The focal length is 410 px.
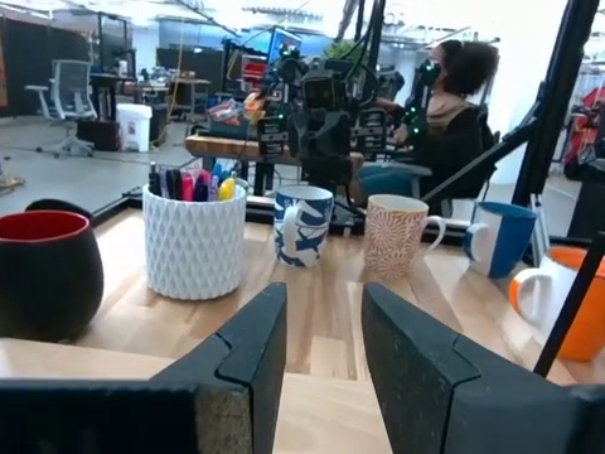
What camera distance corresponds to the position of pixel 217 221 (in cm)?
44.9

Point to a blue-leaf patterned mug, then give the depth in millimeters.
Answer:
(299,226), 552 millimeters

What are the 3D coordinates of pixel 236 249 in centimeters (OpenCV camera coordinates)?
(-7.9, 2.6, 48.6)

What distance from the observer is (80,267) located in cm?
36.5

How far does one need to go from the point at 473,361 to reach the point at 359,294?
482 mm

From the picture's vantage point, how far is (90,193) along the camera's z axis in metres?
3.35

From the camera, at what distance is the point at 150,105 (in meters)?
5.18

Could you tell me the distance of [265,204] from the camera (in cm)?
79.8

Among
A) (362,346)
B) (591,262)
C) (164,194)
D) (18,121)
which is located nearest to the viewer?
(591,262)

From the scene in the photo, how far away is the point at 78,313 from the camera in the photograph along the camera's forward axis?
374mm

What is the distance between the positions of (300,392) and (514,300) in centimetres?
30.4

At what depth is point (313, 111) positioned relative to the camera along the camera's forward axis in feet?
1.94

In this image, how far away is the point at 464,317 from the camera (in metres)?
0.51

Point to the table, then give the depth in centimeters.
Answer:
[322,322], 46.5 centimeters

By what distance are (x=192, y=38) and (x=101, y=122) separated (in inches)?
59.25

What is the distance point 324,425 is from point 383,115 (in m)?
0.45

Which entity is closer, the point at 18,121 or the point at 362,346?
the point at 362,346

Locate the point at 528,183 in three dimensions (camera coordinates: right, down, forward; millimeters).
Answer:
(390, -75, 711)
